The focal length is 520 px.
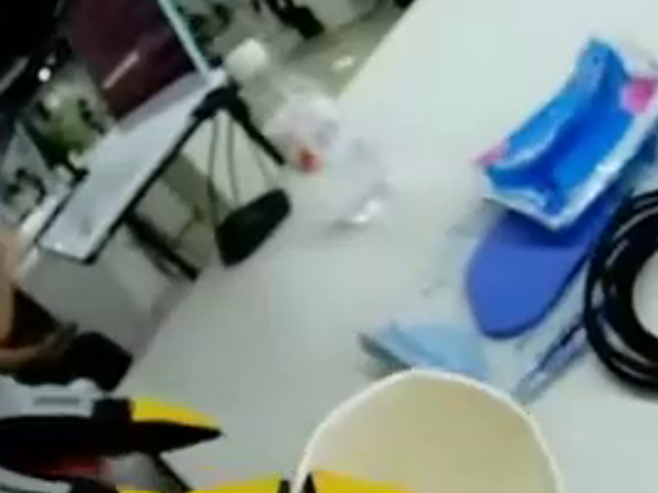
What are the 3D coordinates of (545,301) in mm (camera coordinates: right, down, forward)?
(114, 29, 256)

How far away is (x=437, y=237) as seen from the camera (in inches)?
14.65

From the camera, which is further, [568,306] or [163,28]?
[163,28]

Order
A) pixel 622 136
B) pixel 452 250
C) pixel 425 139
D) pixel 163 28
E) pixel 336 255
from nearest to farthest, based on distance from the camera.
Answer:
pixel 622 136 < pixel 452 250 < pixel 336 255 < pixel 425 139 < pixel 163 28

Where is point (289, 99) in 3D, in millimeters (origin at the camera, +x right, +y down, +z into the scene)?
(-29, -112, 386)

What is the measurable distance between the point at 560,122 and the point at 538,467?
0.234 metres

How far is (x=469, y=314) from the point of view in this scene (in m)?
0.294

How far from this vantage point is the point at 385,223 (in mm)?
427

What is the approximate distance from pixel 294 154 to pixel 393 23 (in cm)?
331.3

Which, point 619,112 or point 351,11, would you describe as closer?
point 619,112

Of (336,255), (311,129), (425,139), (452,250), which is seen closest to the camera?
(452,250)

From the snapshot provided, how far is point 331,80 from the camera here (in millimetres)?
3336

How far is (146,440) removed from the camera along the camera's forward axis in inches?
9.81

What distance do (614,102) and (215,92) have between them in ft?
1.326

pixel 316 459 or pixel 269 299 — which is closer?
pixel 316 459

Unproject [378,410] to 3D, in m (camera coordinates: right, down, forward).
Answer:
(0.012, 0.038, 0.118)

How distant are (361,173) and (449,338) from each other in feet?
0.606

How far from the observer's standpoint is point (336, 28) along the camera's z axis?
13.682 ft

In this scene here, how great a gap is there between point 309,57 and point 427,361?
4154mm

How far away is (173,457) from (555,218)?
33.0 centimetres

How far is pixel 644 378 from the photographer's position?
196 millimetres

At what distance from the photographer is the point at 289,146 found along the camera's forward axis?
15.89 inches

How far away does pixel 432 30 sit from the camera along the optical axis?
67.8 cm
